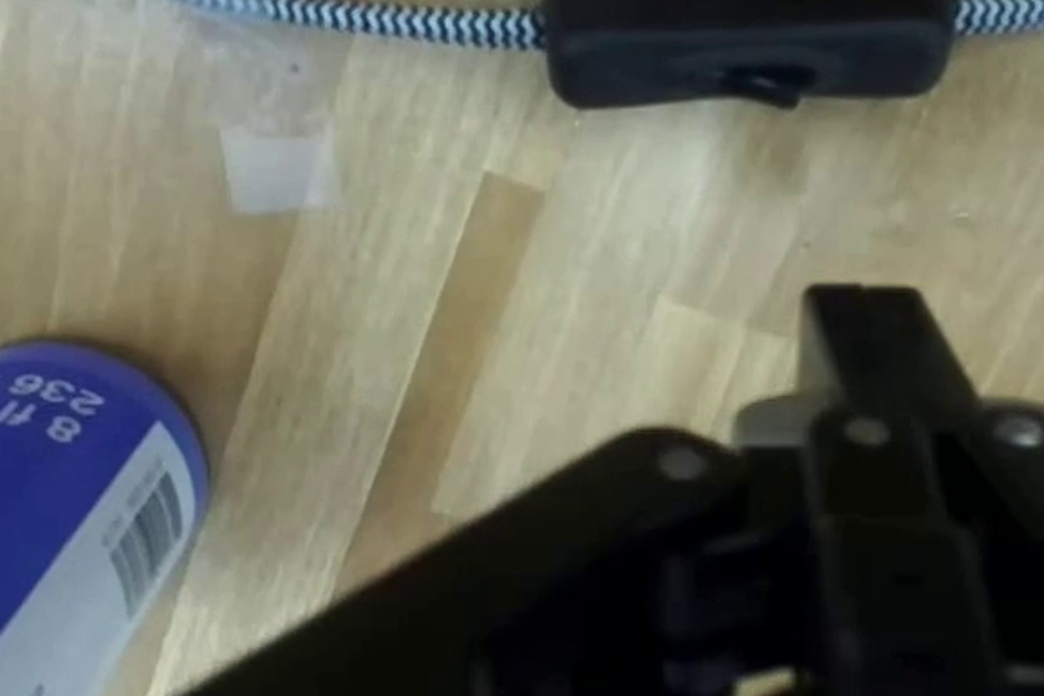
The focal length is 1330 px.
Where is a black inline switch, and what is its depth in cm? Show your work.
Location: (784, 31)
Endpoints: (545, 43), (953, 26)
Apparent size = sqrt((953 - 545)^2 + (43 - 26)^2) = 408 px
Real size: about 5.8 cm
Depth = focal length * real size / apparent size = 1330 * 5.8 / 408 = 18.9 cm
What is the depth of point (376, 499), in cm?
23.4
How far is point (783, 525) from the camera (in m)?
0.12
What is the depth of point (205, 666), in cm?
24.6
